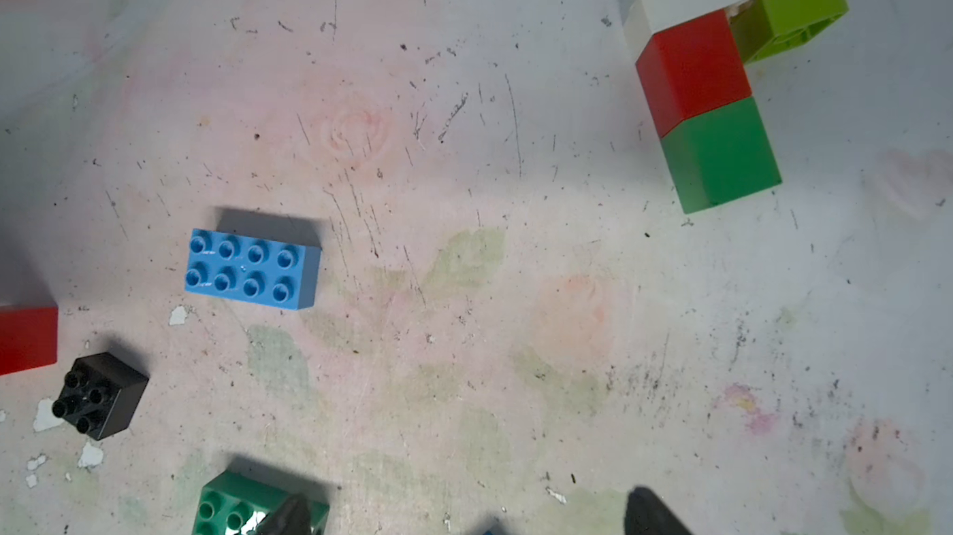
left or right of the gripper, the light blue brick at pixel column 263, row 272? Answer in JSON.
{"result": "left"}
